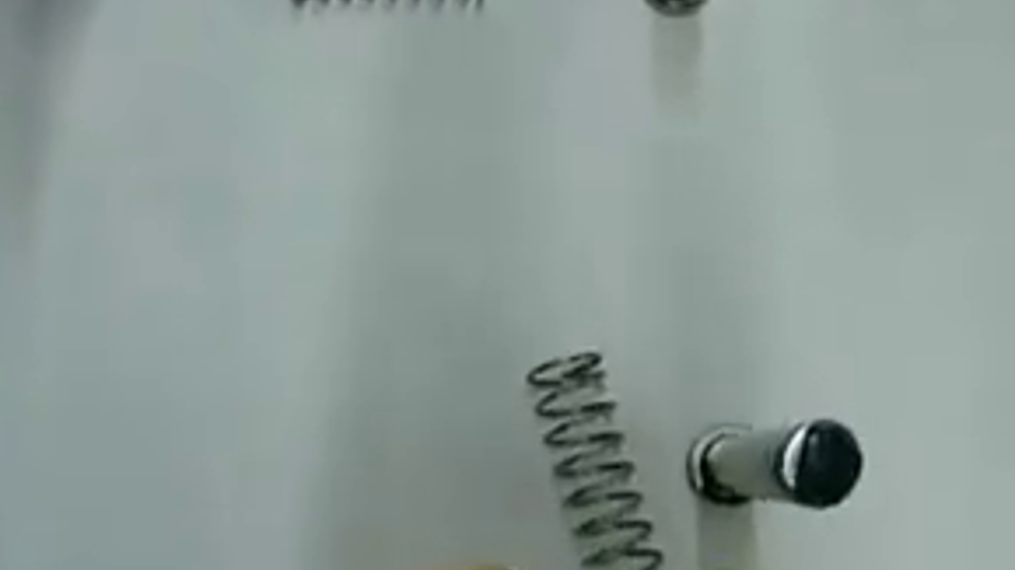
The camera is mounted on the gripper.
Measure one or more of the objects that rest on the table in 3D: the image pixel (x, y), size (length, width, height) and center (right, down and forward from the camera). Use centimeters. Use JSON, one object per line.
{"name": "silver metal pin", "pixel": [813, 463], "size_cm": [1.4, 1.2, 5.9], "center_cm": [4.0, 3.0, 11.4]}

